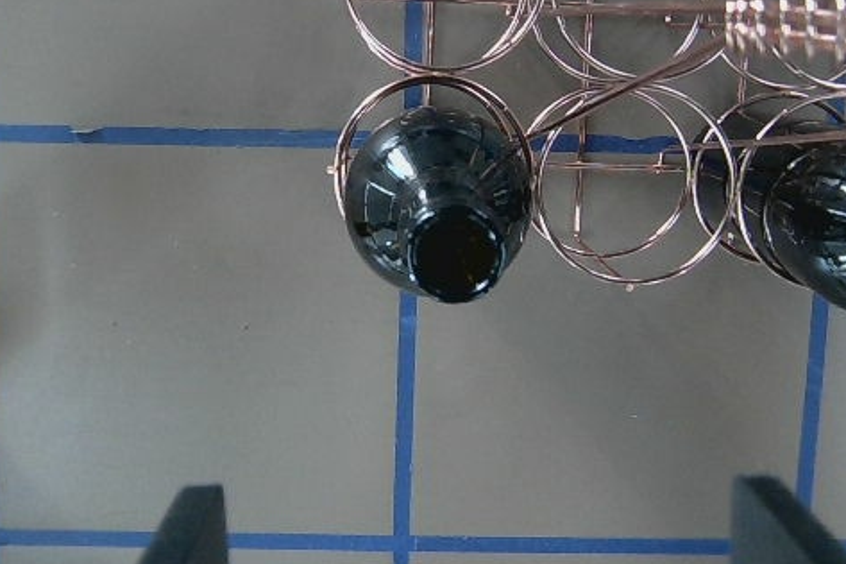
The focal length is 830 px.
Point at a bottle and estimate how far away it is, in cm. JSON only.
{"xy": [449, 165], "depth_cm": 29.0}
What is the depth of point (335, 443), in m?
0.483
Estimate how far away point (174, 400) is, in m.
0.480
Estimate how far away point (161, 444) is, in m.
0.483
